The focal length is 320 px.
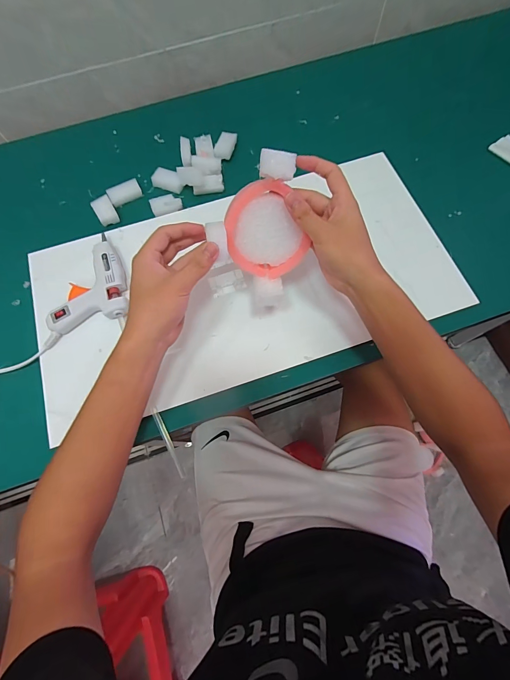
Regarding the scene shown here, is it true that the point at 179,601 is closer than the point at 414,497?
No

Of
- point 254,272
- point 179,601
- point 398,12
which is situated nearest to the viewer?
point 254,272

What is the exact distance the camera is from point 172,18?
57.2cm

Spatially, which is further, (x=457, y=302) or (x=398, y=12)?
(x=398, y=12)

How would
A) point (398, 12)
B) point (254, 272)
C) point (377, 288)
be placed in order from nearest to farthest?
1. point (377, 288)
2. point (254, 272)
3. point (398, 12)

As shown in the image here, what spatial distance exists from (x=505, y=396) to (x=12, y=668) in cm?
148.3

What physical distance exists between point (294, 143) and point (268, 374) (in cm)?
43.7

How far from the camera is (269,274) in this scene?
1.240 feet

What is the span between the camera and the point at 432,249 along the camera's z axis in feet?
1.561

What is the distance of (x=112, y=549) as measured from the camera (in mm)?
1036

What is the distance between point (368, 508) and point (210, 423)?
301 mm

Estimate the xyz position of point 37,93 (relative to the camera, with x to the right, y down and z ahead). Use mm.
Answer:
(-392, -444, 572)

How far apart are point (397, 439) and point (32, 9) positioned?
3.014ft

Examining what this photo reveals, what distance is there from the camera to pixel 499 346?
1.192m

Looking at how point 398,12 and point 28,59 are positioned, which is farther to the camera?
point 398,12

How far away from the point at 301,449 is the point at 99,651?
90.5cm

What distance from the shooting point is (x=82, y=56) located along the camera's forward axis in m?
0.566

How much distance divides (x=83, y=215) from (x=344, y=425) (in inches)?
25.21

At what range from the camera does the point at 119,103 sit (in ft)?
2.094

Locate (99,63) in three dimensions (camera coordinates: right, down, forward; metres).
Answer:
(-0.284, -0.507, 0.580)

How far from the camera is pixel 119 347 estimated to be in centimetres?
30.3

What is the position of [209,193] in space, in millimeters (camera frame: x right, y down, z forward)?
(-76, -243, 525)

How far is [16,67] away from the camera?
0.535m
